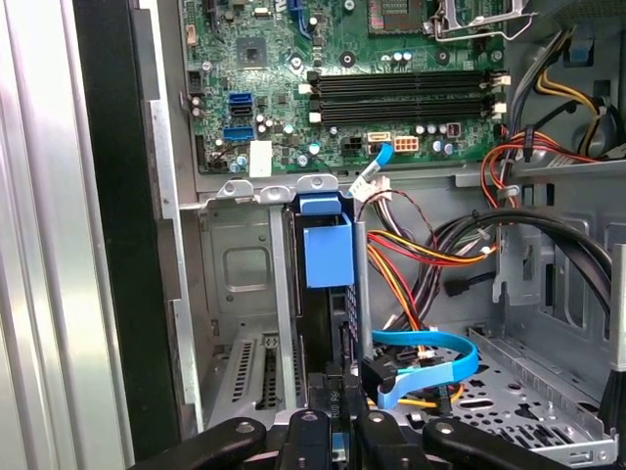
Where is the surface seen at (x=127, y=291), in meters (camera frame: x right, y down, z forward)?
(-0.070, 0.019, 0.145)

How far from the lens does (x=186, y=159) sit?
274mm

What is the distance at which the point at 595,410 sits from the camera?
214 mm

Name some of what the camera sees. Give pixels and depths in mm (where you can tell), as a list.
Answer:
- disk (329,293): 173 mm
- motherboard (323,78): 285 mm
- grey metal bay walls (245,284): 321 mm
- blue data cable (460,367)

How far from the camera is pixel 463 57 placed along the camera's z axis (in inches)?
11.78

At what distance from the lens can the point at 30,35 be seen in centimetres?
28.8

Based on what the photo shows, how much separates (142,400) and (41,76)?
0.275 metres

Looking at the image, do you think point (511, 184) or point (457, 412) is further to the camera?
point (511, 184)

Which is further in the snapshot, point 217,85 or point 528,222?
point 217,85

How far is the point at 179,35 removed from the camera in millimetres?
277

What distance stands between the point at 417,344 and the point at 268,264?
14.6 centimetres

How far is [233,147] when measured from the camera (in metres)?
0.291

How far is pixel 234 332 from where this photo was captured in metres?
0.323

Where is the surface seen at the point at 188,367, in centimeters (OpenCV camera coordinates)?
(-5.1, 5.2, 15.7)

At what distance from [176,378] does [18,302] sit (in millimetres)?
245

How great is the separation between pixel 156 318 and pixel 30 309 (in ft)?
0.788

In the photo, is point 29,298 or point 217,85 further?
point 29,298

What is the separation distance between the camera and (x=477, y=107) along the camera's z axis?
11.74 inches
